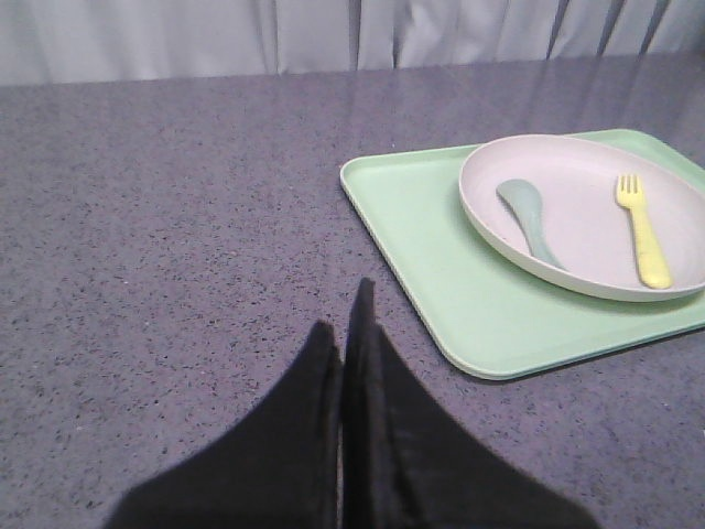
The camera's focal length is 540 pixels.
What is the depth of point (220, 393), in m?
0.320
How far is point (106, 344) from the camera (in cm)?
34.2
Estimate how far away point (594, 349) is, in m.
0.352
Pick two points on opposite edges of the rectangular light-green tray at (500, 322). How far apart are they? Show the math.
Real span ≈ 27.0 cm
Edges: (340, 172), (611, 350)
Span in the image = √((611 − 340)² + (350 − 172)²) = 324 px
